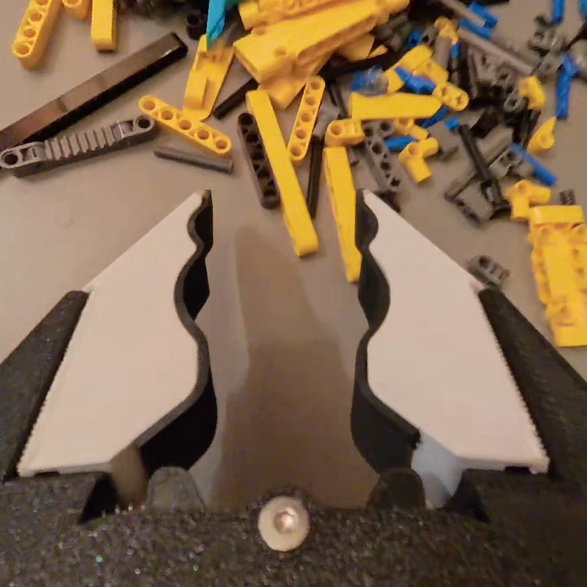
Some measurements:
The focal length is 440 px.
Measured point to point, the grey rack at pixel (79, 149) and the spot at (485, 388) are 15.4 cm apart.
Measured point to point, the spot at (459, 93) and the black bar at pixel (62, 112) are 16.1 cm apart.
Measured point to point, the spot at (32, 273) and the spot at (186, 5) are 13.0 cm apart.
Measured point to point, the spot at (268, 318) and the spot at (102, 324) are 8.6 cm apart.
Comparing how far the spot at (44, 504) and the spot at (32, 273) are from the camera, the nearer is the spot at (44, 504).
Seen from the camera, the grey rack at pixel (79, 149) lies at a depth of 15.7 cm.
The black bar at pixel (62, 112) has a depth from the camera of 15.8 cm.
